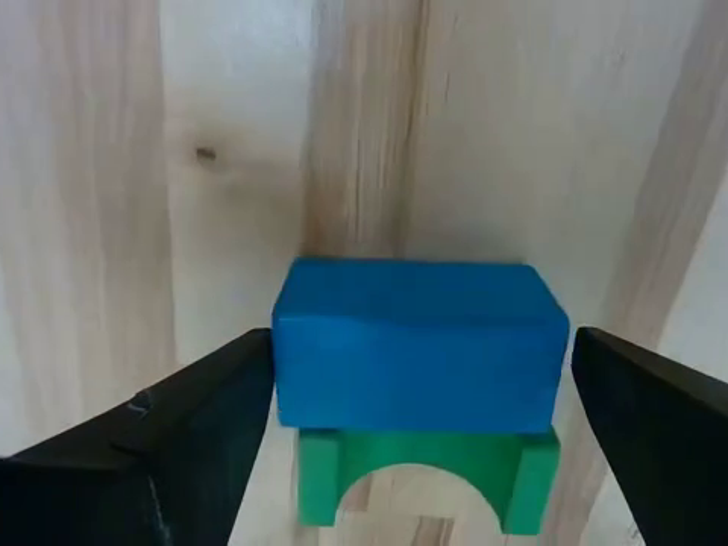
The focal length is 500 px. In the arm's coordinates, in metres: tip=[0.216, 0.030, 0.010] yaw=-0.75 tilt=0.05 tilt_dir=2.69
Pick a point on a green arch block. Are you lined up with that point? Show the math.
Green arch block: pixel (534, 483)
Going straight down, the gripper lands at: (436, 352)
Offset right in the picture ≈ 0.024 m
Offset up in the picture ≈ -0.031 m
Picture right, in the arm's axes = (cos(yaw), sin(yaw)) = (cos(-0.75), sin(-0.75)) = (0.732, -0.682)
Picture up, in the arm's axes = (-sin(yaw), cos(yaw)) = (0.682, 0.732)
Move = offset right * picture right + offset up * picture up = 0.024 * (0.732, -0.682) + (-0.031) * (0.682, 0.732) = (-0.004, -0.039) m
Target = tip + move = (0.216, 0.030) + (-0.004, -0.039) = (0.212, -0.009) m
Distance to move = sqrt((-0.004)^2 + (-0.039)^2) = 0.039 m
Lined up (within 0.02 m)? 0.039 >= 0.02, so no
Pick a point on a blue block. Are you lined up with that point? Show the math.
Blue block: pixel (419, 346)
Going straight down, the gripper lands at: (436, 352)
Offset right in the picture ≈ -0.003 m
Offset up in the picture ≈ 0.006 m
Picture right, in the arm's axes = (cos(yaw), sin(yaw)) = (cos(-0.75), sin(-0.75)) = (0.732, -0.682)
Picture up, in the arm's axes = (-sin(yaw), cos(yaw)) = (0.682, 0.732)
Move = offset right * picture right + offset up * picture up = -0.003 * (0.732, -0.682) + 0.006 * (0.682, 0.732) = (0.002, 0.006) m
Target = tip + move = (0.216, 0.030) + (0.002, 0.006) = (0.218, 0.036) m
Distance to move = sqrt(0.002^2 + 0.006^2) = 0.006 m
Lined up (within 0.02 m)? 0.006 < 0.02, so yes
